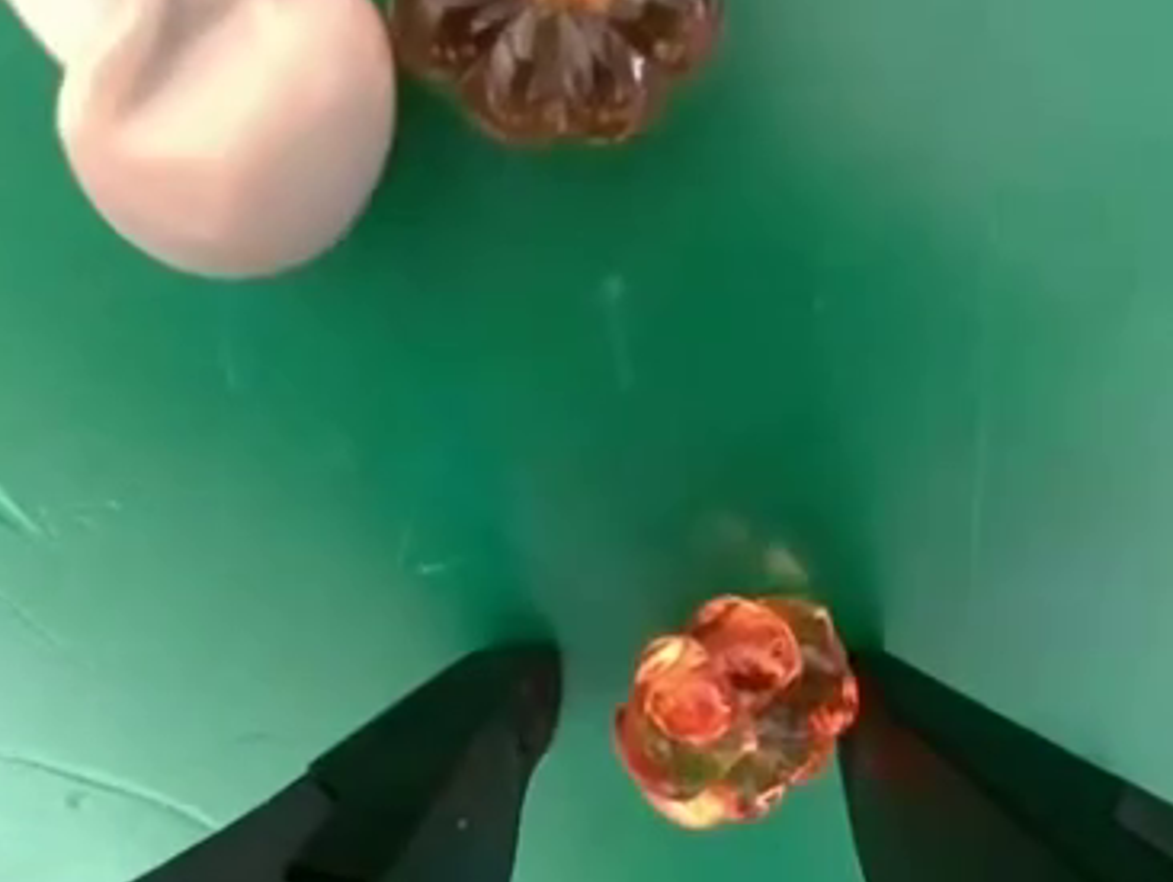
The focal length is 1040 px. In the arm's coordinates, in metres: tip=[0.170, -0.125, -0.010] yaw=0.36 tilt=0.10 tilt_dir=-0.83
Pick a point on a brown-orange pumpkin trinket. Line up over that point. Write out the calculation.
Brown-orange pumpkin trinket: at (552, 11)
Going straight down, the gripper lands at: (689, 693)
Error right in the picture ~ -0.014 m
Error up in the picture ~ 0.065 m
Picture right, in the arm's axes = (cos(yaw), sin(yaw)) = (cos(0.36), sin(0.36)) = (0.936, 0.352)
Picture up, in the arm's axes = (-sin(yaw), cos(yaw)) = (-0.352, 0.936)
Move = error right * picture right + error up * picture up = -0.014 * (0.936, 0.352) + 0.065 * (-0.352, 0.936) = (-0.036, 0.056) m
Goal = tip + move = (0.170, -0.125) + (-0.036, 0.056) = (0.134, -0.069) m
Distance to move = sqrt((-0.036)**2 + 0.056**2) = 0.067 m
Lined up to begin with (within 0.02 m)? 0.067 >= 0.02, so no
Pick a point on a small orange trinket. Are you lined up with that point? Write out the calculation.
Small orange trinket: at (735, 707)
Going straight down, the gripper lands at: (689, 693)
Error right in the picture ~ 0.002 m
Error up in the picture ~ 0.009 m
Picture right, in the arm's axes = (cos(yaw), sin(yaw)) = (cos(0.36), sin(0.36)) = (0.936, 0.352)
Picture up, in the arm's axes = (-sin(yaw), cos(yaw)) = (-0.352, 0.936)
Move = error right * picture right + error up * picture up = 0.002 * (0.936, 0.352) + 0.009 * (-0.352, 0.936) = (-0.001, 0.009) m
Goal = tip + move = (0.170, -0.125) + (-0.001, 0.009) = (0.169, -0.116) m
Distance to move = sqrt((-0.001)**2 + 0.009**2) = 0.009 m
Lined up (within 0.02 m)? 0.009 < 0.02, so yes
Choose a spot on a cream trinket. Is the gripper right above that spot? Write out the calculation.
Cream trinket: at (209, 94)
Going straight down, the gripper lands at: (689, 693)
Error right in the picture ~ -0.036 m
Error up in the picture ~ 0.061 m
Picture right, in the arm's axes = (cos(yaw), sin(yaw)) = (cos(0.36), sin(0.36)) = (0.936, 0.352)
Picture up, in the arm's axes = (-sin(yaw), cos(yaw)) = (-0.352, 0.936)
Move = error right * picture right + error up * picture up = -0.036 * (0.936, 0.352) + 0.061 * (-0.352, 0.936) = (-0.055, 0.044) m
Goal = tip + move = (0.170, -0.125) + (-0.055, 0.044) = (0.115, -0.081) m
Distance to move = sqrt((-0.055)**2 + 0.044**2) = 0.070 m
Lined up (within 0.02 m)? 0.070 >= 0.02, so no
